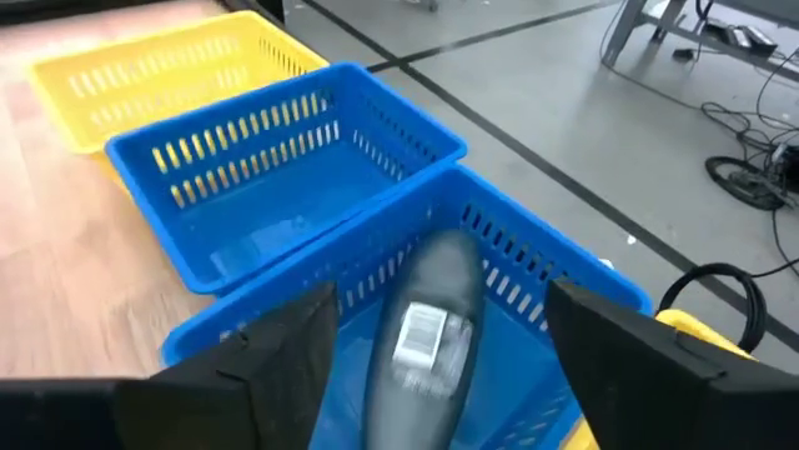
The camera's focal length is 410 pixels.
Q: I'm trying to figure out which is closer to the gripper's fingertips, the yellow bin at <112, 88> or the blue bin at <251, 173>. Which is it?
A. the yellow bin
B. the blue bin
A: B
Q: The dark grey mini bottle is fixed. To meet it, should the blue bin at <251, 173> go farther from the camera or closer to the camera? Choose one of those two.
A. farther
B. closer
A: B
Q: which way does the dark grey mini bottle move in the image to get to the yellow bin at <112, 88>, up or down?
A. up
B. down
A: A
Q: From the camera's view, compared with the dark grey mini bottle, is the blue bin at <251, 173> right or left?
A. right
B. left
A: B
